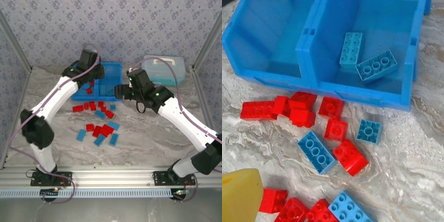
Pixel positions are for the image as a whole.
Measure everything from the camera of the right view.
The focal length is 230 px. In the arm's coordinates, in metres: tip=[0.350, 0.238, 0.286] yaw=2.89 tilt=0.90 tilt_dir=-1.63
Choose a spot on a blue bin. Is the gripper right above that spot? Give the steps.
Blue bin: pixel (365, 95)
Spot straight below the gripper: (407, 190)
Error right in the image ≈ -0.043 m
Error up in the image ≈ 0.125 m
Image right, in the arm's axes = (cos(yaw), sin(yaw)) = (cos(2.89), sin(2.89)) = (-0.969, 0.249)
Image up, in the arm's axes = (-sin(yaw), cos(yaw)) = (-0.249, -0.969)
Move = error right · image right + error up · image up = -0.043 · (-0.969, 0.249) + 0.125 · (-0.249, -0.969) = (0.011, -0.132) m
New position = tip + move = (0.350, 0.238) + (0.011, -0.132) = (0.361, 0.106) m
Distance to move = √(0.011² + (-0.132)²) = 0.132 m
Lined up (within 0.02 m)? 0.132 ≥ 0.02, so no
